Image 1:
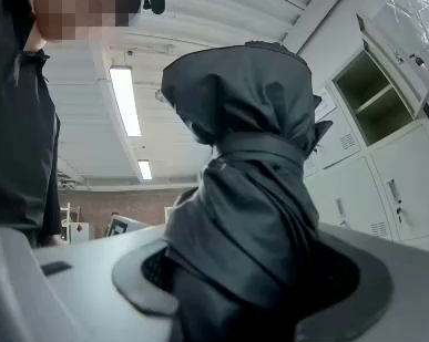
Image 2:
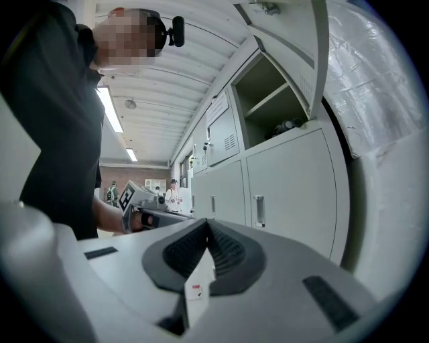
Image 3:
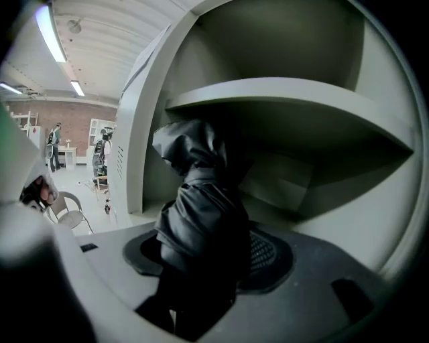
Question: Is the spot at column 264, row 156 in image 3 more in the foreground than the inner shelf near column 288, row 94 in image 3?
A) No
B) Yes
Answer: A

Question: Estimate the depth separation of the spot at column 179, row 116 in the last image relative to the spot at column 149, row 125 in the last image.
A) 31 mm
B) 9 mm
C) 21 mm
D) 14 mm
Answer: A

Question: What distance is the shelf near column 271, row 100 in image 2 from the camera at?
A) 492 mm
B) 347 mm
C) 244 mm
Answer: B

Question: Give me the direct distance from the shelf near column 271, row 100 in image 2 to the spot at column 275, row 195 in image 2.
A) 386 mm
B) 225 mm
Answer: A

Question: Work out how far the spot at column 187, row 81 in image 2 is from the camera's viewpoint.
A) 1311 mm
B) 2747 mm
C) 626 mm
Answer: A

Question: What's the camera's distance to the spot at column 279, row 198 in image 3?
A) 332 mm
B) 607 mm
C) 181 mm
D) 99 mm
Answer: A

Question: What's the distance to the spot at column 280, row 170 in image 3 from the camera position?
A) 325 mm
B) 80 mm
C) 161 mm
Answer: A

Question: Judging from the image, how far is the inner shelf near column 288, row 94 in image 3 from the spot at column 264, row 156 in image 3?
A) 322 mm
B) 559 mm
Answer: A

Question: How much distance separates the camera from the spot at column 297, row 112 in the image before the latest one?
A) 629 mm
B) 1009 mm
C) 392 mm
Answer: C

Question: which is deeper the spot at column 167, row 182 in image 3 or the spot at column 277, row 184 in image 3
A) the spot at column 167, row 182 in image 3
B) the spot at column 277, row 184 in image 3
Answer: B

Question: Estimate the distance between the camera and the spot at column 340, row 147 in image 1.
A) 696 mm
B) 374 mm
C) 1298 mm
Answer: A

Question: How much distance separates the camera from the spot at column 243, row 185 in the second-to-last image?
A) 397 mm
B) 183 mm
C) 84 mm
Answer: A

